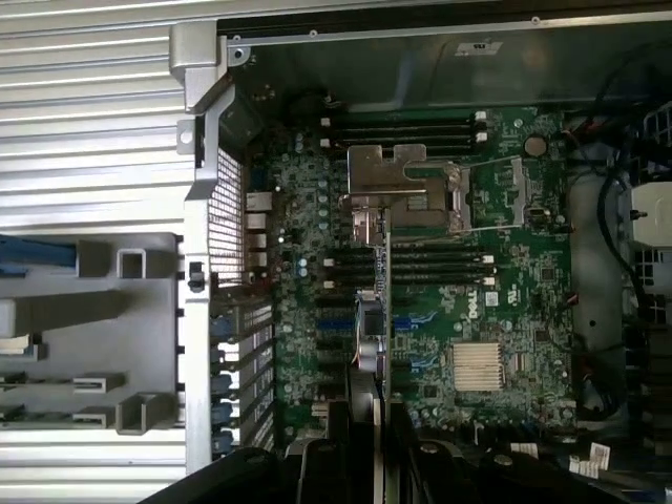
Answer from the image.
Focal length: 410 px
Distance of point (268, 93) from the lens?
348 mm

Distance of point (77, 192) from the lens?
457 mm

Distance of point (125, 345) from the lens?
437 mm

